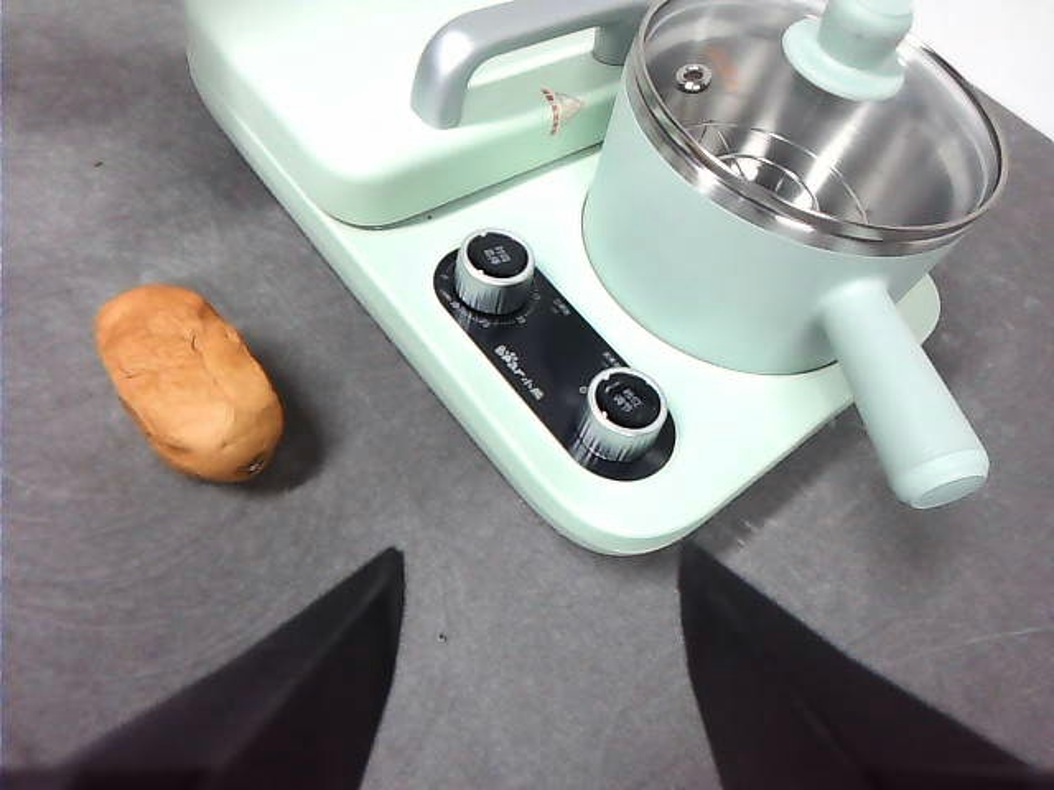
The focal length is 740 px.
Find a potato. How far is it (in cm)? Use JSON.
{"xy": [191, 385], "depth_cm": 28.9}
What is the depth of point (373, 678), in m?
0.104
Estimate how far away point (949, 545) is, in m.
0.373
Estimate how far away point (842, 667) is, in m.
0.082
